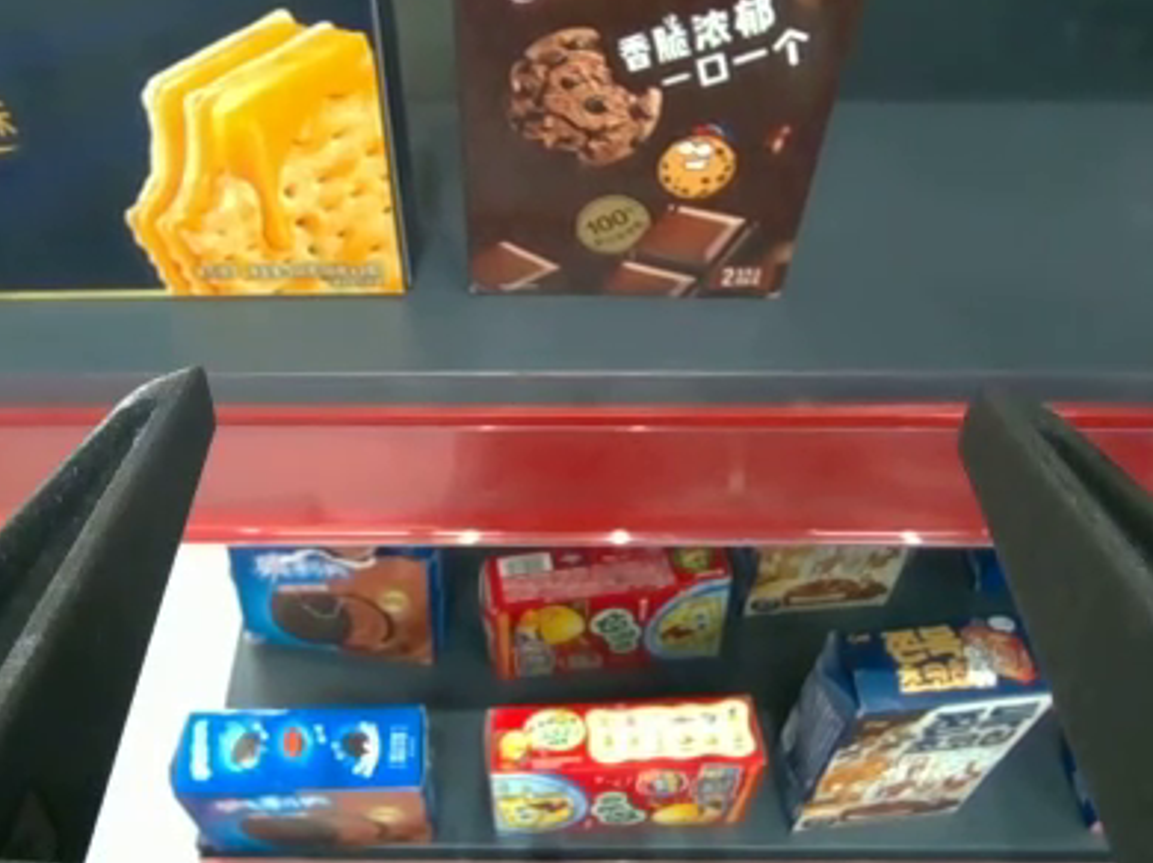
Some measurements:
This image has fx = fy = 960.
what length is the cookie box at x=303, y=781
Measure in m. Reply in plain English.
That's around 0.14 metres.
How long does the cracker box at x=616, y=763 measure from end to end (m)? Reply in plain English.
Around 0.15 metres, longest side.
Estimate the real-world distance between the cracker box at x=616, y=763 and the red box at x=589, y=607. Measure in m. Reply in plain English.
About 0.11 metres.
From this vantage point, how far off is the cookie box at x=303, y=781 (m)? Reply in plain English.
It's roughly 0.53 metres from the lens.
